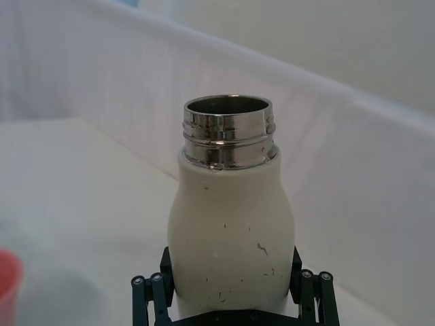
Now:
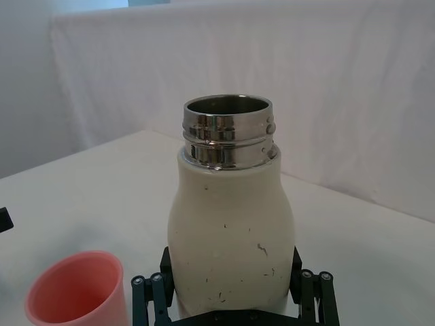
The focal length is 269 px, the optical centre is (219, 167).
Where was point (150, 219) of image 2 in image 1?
[64, 218]
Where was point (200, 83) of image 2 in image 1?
[148, 95]
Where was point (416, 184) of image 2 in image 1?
[306, 233]
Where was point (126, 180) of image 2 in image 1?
[45, 171]
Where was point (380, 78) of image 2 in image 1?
[298, 143]
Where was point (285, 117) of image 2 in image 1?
hidden
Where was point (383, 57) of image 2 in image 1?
[303, 127]
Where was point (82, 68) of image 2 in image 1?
[21, 31]
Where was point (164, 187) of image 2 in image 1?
[87, 188]
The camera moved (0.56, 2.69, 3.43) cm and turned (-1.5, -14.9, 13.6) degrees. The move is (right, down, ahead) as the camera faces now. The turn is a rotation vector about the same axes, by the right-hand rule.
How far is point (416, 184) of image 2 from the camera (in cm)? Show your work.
Same point in image 1: (306, 233)
Lens distortion: small
With the camera's turn undone = (306, 233) rotated by (1.5, 14.9, -13.6) degrees = (406, 200)
Parallax in y = 200 - 184 = 16 px
Pixels from centre = 200 - 167 = 33 px
Depth = (focal length · move down - pixels from centre · move ahead) / parallax = (269 · 2.69 - 33 · 3.43) / 16 = (723.61 - 113.19) / 16 = 610.42 / 16 = 38.2 cm
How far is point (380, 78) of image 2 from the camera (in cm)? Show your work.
Same point in image 1: (298, 143)
Lens distortion: small
With the camera's turn undone = (298, 143) rotated by (1.5, 14.9, -13.6) degrees = (372, 104)
Parallax in y = 104 - 78 = 26 px
Pixels from centre = 104 - 167 = -63 px
Depth = (focal length · move down - pixels from centre · move ahead) / parallax = (269 · 2.69 - (-63) · 3.43) / 26 = (723.61 - (-216.09)) / 26 = 939.7 / 26 = 36.1 cm
